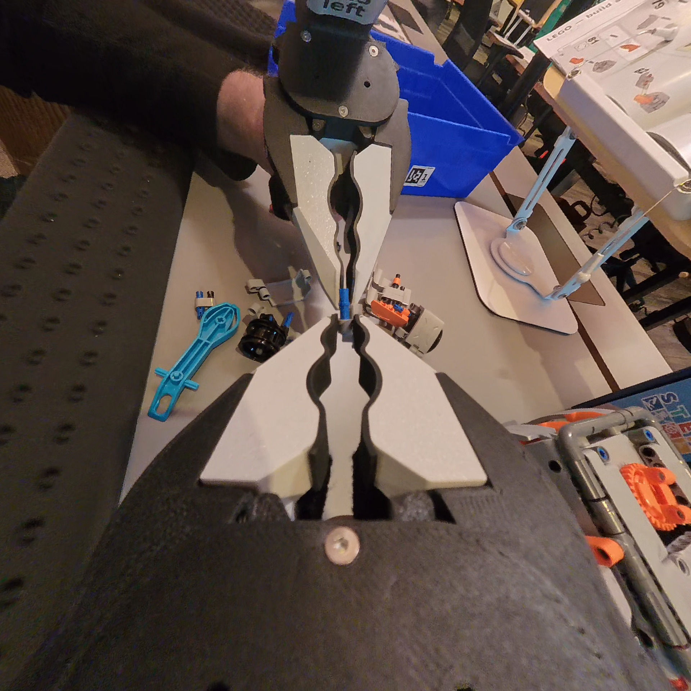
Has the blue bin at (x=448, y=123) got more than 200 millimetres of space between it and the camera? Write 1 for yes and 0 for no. 1
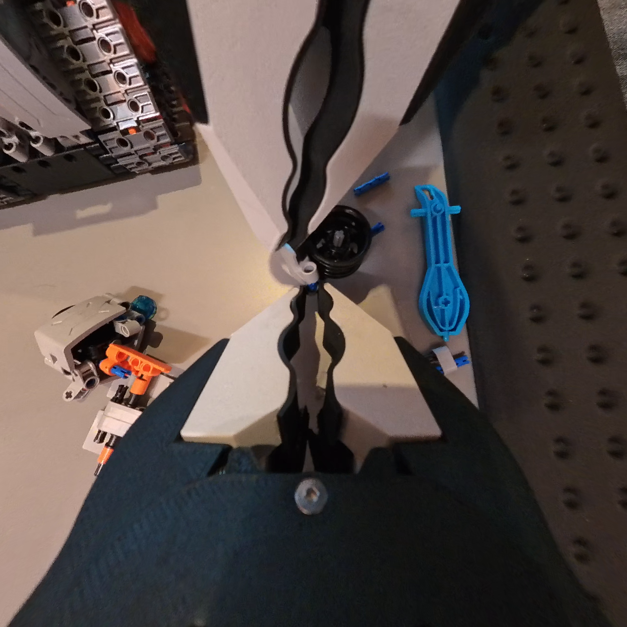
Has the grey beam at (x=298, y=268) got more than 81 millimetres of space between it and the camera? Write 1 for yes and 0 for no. 1
